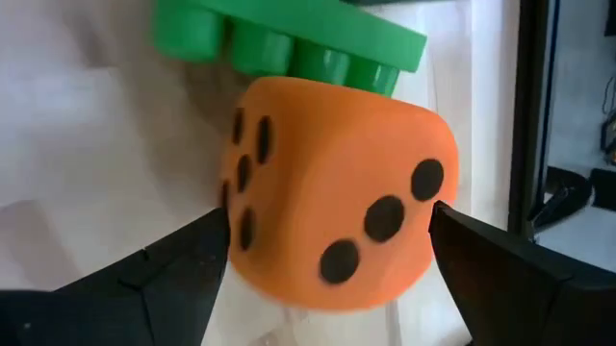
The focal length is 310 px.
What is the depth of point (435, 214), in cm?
10.2
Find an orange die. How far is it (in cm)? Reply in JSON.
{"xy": [331, 196], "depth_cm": 10.2}
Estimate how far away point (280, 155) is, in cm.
10.2
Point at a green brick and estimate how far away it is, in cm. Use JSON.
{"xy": [288, 35], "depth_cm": 13.0}
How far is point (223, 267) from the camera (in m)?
0.098
